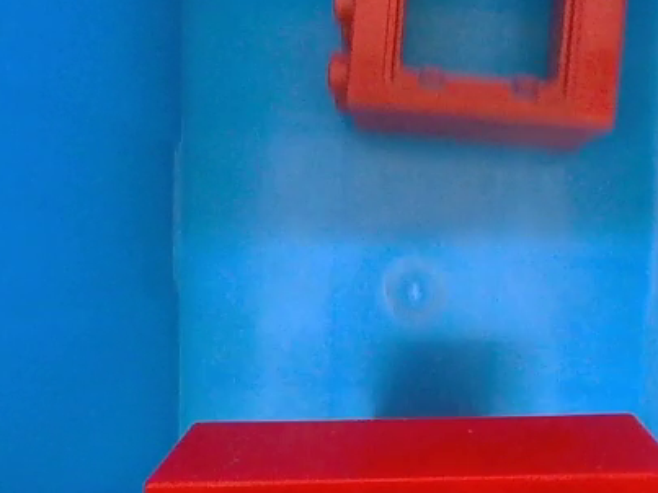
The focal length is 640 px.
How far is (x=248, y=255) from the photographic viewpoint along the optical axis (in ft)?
0.57

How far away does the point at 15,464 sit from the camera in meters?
0.12

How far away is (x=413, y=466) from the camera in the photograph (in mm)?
70

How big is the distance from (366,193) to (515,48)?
52 mm

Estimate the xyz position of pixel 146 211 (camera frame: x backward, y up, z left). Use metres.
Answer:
(-0.163, 0.008, 0.044)

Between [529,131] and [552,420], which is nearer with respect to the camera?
[552,420]

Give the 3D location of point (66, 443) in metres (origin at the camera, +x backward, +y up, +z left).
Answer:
(-0.131, -0.040, 0.052)

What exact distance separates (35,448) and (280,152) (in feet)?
0.29

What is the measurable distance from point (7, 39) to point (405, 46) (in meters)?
0.09

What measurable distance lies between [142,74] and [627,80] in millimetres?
120

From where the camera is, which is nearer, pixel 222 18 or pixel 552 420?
pixel 552 420

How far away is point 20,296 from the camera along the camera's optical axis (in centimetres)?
11.9

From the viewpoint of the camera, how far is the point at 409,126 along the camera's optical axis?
0.16 meters

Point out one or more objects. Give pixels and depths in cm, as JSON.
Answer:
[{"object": "red brick", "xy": [413, 479], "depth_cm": 6.7}]

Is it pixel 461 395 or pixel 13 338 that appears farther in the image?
pixel 461 395

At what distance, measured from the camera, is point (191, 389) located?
0.571 ft

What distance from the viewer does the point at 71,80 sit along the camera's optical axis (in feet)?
0.44

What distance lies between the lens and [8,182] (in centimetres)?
11.7
